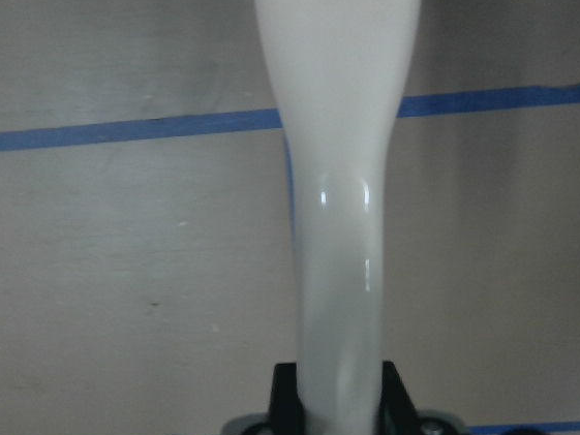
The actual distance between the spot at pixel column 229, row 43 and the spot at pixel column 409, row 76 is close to 0.084 m.
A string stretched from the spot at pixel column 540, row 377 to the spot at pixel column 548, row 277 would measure 0.082 m.
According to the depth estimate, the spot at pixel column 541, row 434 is 0.105 m from the camera.
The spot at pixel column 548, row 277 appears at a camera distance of 0.271 m.
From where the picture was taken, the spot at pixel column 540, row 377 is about 0.310 m away.
